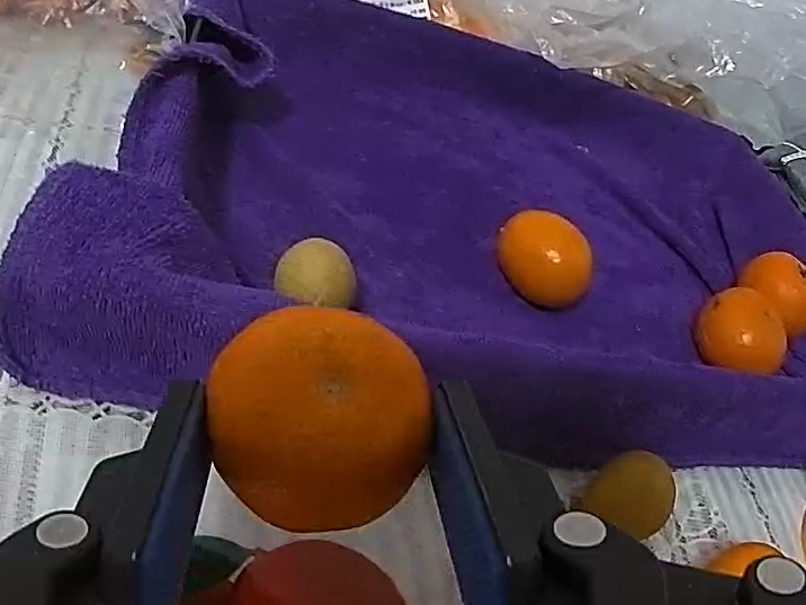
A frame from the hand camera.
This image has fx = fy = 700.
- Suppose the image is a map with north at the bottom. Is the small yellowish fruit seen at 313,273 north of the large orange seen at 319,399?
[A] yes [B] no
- B
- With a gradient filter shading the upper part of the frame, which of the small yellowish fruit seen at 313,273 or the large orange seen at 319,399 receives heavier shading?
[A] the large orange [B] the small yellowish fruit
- B
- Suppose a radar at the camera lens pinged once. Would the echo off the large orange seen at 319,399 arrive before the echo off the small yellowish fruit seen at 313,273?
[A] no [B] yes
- B
